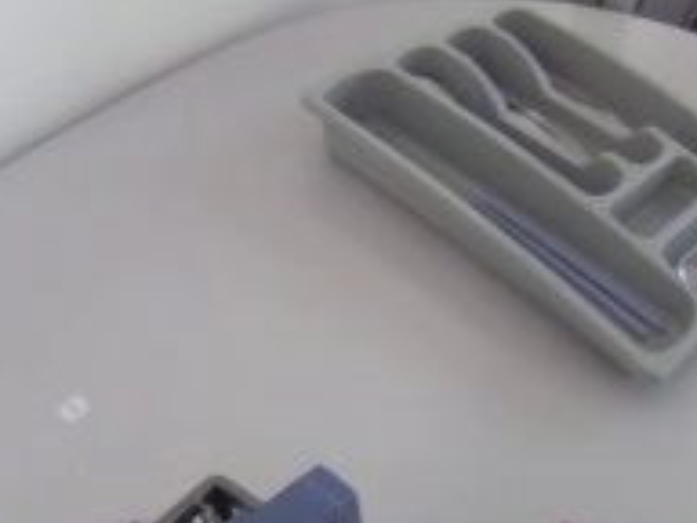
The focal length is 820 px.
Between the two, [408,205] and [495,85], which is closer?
[408,205]

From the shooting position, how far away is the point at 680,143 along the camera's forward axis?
2.313 feet

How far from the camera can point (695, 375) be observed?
54.3 cm

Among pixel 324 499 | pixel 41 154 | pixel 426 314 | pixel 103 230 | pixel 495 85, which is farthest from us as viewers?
pixel 495 85

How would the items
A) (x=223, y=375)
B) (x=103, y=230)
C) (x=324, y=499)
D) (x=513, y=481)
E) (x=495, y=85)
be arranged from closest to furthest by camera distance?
(x=324, y=499) < (x=513, y=481) < (x=223, y=375) < (x=103, y=230) < (x=495, y=85)

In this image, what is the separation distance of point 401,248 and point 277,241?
3.67 inches

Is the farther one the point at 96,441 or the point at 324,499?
the point at 96,441

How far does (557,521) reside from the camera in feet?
1.515

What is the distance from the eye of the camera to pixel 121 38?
73.8 centimetres

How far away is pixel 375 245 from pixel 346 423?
16.2 cm

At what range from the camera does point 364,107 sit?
2.304 feet

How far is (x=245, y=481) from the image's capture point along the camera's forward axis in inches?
18.75

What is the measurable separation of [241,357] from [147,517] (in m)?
0.131

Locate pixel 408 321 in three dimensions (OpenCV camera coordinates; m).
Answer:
(0.042, 0.041, 0.569)

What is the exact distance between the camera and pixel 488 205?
25.70 inches

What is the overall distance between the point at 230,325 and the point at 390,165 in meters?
0.171

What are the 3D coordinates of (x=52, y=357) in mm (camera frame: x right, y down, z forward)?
(-203, 64, 538)

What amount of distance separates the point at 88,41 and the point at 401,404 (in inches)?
17.42

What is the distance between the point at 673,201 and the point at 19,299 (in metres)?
0.522

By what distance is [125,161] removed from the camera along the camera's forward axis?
68.8 centimetres

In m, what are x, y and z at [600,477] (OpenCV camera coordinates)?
(0.158, 0.133, 0.484)

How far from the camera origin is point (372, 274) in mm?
601

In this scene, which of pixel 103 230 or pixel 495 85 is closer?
pixel 103 230
